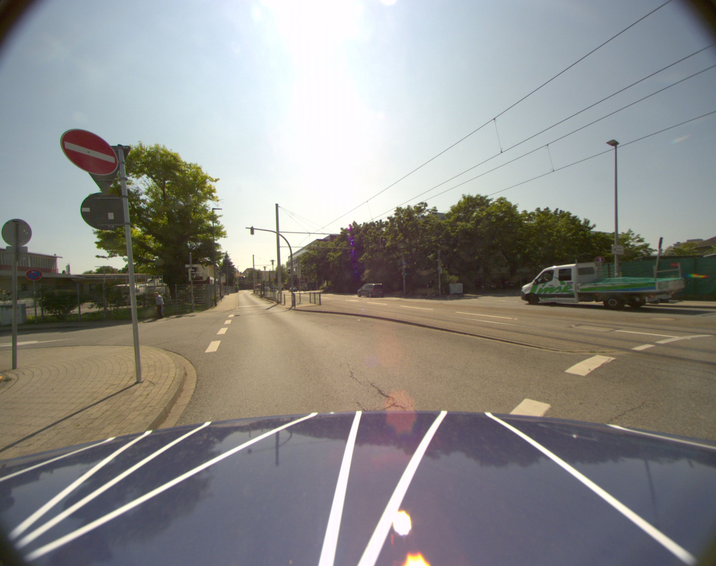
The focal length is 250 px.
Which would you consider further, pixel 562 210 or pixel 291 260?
pixel 562 210

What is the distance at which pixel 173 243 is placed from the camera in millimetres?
23754

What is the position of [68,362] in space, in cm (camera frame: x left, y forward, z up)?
(745, 644, -197)

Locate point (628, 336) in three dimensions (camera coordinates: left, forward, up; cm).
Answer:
(-720, 673, -135)

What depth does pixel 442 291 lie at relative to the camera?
1069 inches

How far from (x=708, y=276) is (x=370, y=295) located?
75.7ft

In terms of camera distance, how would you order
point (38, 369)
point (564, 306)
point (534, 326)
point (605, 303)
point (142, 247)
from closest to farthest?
point (38, 369) < point (534, 326) < point (605, 303) < point (564, 306) < point (142, 247)

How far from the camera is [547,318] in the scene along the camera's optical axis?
1003cm

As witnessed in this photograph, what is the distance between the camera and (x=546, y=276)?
13.9 meters

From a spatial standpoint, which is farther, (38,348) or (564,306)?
(564,306)

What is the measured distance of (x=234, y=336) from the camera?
9316mm

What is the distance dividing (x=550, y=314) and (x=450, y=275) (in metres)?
22.8

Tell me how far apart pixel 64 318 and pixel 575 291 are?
92.6 ft

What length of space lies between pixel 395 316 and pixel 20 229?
1167 cm

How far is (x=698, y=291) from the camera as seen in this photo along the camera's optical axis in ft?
41.6

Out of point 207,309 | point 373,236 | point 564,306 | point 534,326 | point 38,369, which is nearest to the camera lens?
point 38,369

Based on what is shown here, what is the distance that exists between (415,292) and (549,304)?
1565cm

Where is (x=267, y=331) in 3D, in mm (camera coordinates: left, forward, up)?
(3653, 10039, -1824)

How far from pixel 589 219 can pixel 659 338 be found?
48703 millimetres

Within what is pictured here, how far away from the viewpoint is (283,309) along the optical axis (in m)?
19.4

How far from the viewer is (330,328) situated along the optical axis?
10.2 m

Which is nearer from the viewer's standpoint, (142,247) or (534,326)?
(534,326)

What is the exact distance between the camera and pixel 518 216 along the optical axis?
32.2 metres
